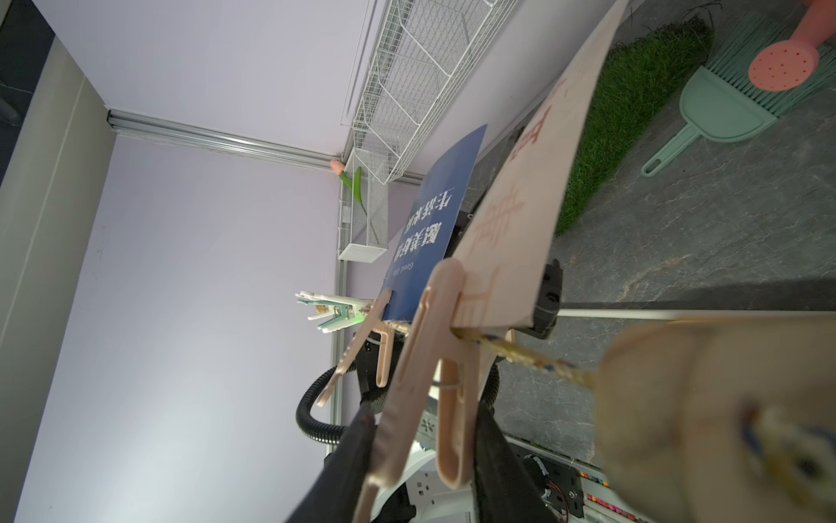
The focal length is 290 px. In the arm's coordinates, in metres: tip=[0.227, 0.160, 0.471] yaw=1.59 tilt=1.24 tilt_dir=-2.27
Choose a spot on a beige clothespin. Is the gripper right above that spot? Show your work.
Beige clothespin: at (372, 324)
Spot straight below the gripper: right of the picture
Error right in the picture ≈ -0.097 m
Error up in the picture ≈ 0.028 m
Picture right, in the arm's axes = (cos(yaw), sin(yaw)) = (cos(1.59), sin(1.59)) = (-0.019, 1.000)
Picture up, in the arm's axes = (-sin(yaw), cos(yaw)) = (-1.000, -0.019)
Move = error right × picture right + error up × picture up = -0.097 × (-0.019, 1.000) + 0.028 × (-1.000, -0.019) = (-0.026, -0.098) m
Target = tip + move = (0.227, 0.160) + (-0.026, -0.098) = (0.201, 0.062) m
Length of the move = √((-0.026)² + (-0.098)²) = 0.101 m
Lined up (within 0.02 m)? 0.101 ≥ 0.02, so no
